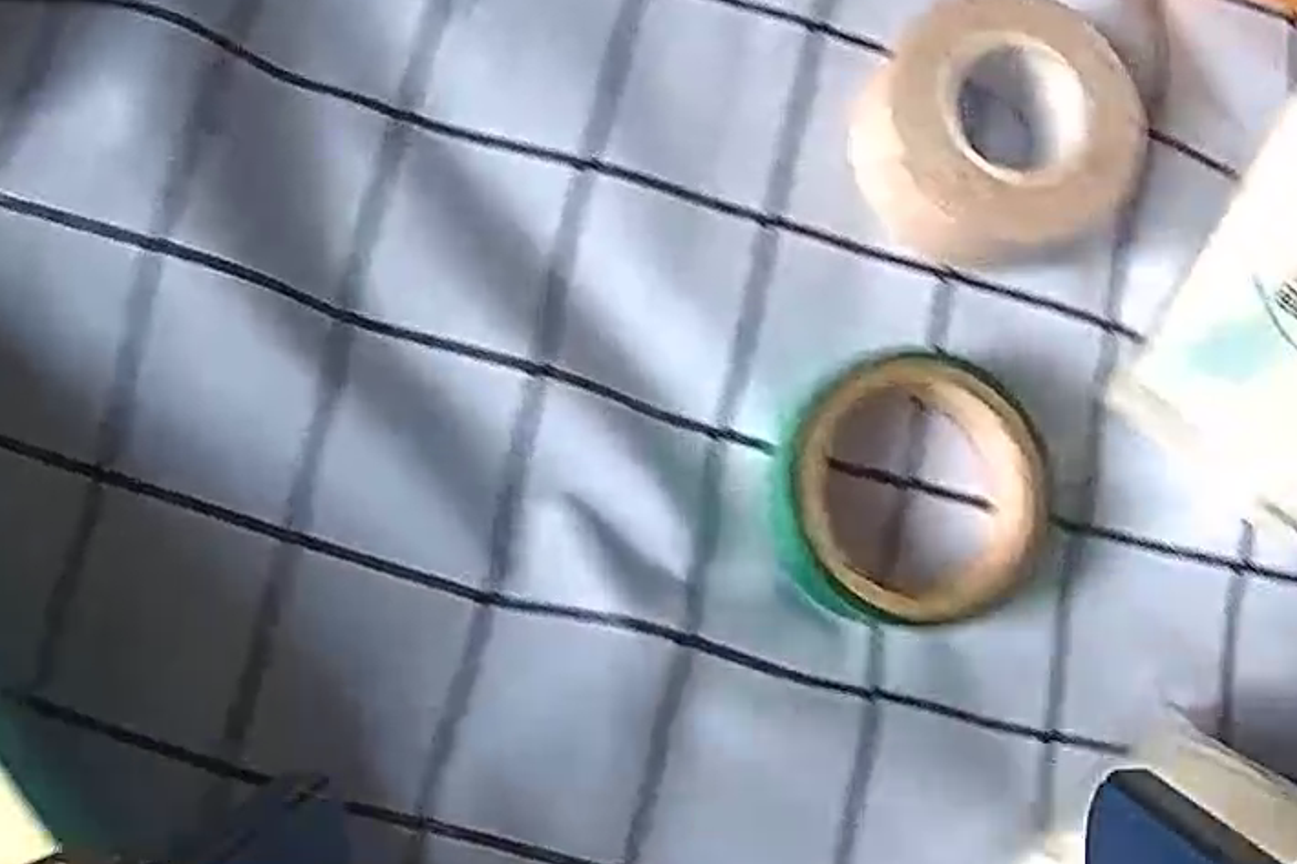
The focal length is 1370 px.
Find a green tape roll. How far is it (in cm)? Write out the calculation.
Pixel: (1014, 468)
Edge pixels: (771, 488), (1047, 488)
Size in the image = 1047 - 771 = 276 px
True size ≈ 4.9 cm
Distance = focal length × true size / size in the image = 1370 × 4.9 / 276 = 24.3 cm
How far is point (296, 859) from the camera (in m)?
0.120
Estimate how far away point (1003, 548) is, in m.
0.235
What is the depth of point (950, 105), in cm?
23.0
